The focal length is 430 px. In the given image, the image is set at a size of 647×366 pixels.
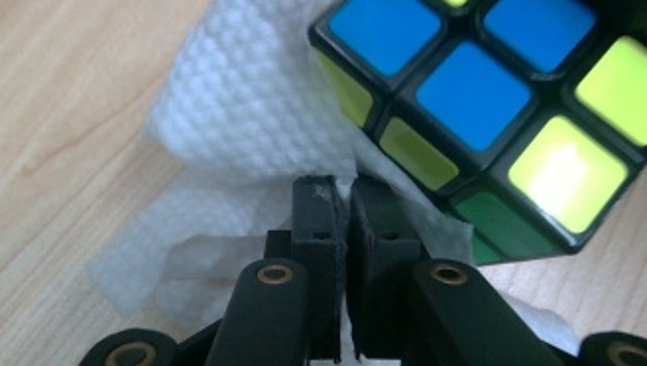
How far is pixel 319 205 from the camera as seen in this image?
0.242 ft

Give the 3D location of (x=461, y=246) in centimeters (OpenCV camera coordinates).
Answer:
(2.8, 1.3, 8.7)

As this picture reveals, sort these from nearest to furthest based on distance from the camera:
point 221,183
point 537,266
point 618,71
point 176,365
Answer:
1. point 176,365
2. point 618,71
3. point 221,183
4. point 537,266

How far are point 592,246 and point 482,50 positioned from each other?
77 mm

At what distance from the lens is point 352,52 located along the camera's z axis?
0.08 metres

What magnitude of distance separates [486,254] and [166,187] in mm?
85

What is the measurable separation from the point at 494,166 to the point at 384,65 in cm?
2.7

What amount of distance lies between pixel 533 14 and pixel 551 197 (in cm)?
3.3

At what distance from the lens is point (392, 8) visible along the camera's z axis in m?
0.08

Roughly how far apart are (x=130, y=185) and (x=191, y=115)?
0.155ft

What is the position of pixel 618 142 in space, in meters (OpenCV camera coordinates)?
(0.048, -0.007, 0.073)

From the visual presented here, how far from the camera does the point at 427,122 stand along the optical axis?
3.10 inches

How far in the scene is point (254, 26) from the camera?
8.5 centimetres

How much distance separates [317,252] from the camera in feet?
0.21

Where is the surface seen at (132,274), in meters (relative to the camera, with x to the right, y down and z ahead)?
(-0.050, 0.024, 0.107)

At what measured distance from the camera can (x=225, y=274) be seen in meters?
0.10

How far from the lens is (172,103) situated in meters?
0.09

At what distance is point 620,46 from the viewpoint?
0.07 m

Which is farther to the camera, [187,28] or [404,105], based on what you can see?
[187,28]

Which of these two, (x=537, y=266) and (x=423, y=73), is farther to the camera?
(x=537, y=266)

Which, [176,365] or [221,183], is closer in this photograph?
[176,365]

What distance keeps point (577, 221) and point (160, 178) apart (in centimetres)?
10.1

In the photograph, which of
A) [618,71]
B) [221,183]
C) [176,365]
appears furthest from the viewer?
[221,183]
